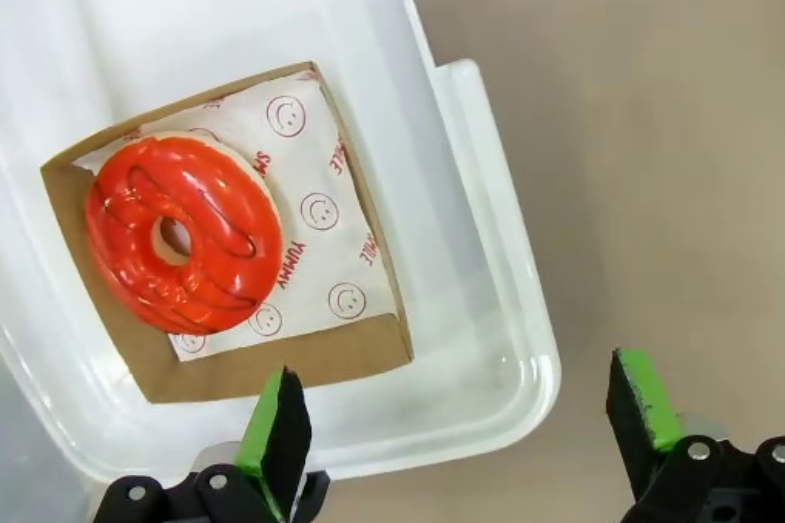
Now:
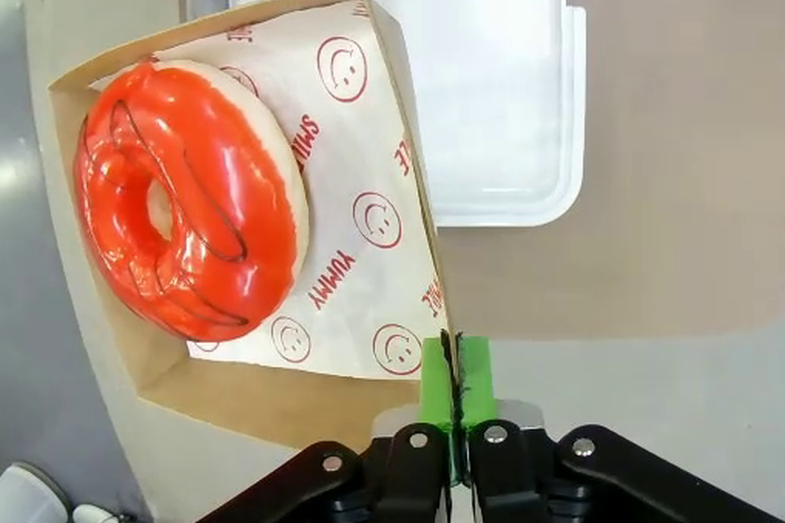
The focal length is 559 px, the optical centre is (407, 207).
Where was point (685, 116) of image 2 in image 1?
[720, 184]
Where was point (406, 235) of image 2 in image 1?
moved
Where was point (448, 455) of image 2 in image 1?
on the gripper
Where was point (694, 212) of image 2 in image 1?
[760, 322]
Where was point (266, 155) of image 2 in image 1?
moved
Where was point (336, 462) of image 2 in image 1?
on the gripper
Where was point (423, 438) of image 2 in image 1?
on the gripper
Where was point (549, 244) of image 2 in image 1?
[537, 439]
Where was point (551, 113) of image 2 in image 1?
[475, 265]
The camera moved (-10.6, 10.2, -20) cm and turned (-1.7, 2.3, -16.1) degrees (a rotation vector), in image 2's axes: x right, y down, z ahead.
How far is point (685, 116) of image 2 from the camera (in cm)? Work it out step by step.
Match in image 1: (720, 184)
Lens distortion: too large to triangulate
Estimated depth ≈ 44.5 cm
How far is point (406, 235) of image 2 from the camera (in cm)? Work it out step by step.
Match in image 1: it moved, so can't triangulate
Estimated depth ≈ 15.4 cm
